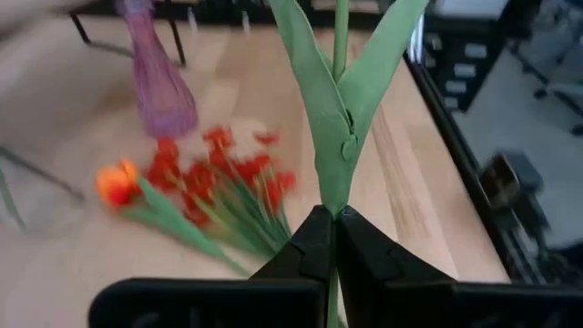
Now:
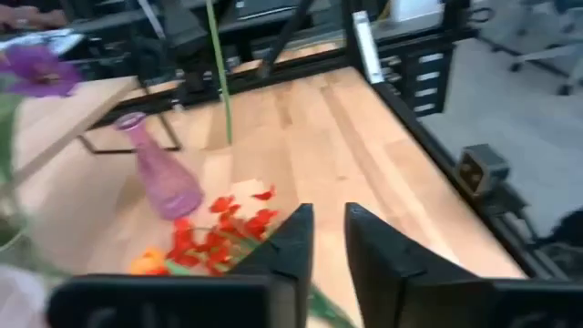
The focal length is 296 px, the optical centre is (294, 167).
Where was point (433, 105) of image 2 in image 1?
[458, 102]
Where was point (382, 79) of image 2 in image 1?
[419, 60]
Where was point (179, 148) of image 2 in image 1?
[185, 65]
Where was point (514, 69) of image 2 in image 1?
[538, 96]
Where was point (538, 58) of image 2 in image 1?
[565, 92]
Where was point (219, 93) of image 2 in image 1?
[242, 19]
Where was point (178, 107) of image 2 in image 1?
[193, 21]
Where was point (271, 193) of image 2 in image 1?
[274, 139]
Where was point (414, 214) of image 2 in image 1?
[419, 205]
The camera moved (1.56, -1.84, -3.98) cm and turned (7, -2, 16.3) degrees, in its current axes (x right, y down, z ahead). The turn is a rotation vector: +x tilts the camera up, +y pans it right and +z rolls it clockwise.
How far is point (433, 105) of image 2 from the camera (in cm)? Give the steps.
Match in image 1: (458, 102)
Lens distortion: small
With the camera's turn undone = (458, 102) rotated by (-7, 2, -16.3) degrees = (447, 94)
Parallax in x = 447 - 433 = 14 px
Pixels from centre = 447 - 294 = 153 px
Depth = (focal length * move right - pixels from centre * move ahead) / parallax = (296 * 1.56 - 153 * (-3.98)) / 14 = (461.76 - (-608.94)) / 14 = 1070.7 / 14 = 76.5 cm
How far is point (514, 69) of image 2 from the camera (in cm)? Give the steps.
Match in image 1: (538, 96)
Lens distortion: small
With the camera's turn undone = (538, 96) rotated by (-7, 2, -16.3) degrees = (522, 65)
Parallax in x = 522 - 514 = 8 px, too small to triangulate
Estimated depth ~ 207.2 cm
